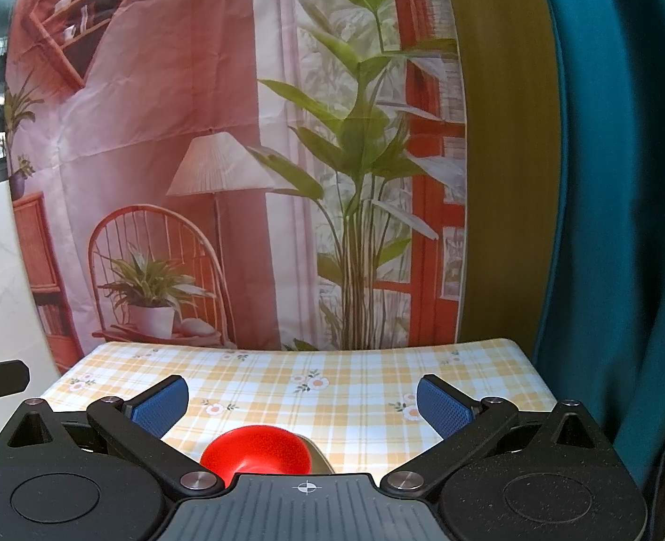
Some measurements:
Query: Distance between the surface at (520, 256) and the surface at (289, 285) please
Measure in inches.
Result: approximately 19.7 inches
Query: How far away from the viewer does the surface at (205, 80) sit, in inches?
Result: approximately 24.0 inches
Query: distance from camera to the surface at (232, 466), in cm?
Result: approximately 36.1 centimeters
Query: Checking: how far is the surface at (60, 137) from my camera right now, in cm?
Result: approximately 66.9 centimeters
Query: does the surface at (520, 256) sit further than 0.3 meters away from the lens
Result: yes
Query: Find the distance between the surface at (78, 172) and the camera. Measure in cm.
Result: approximately 69.6 centimeters
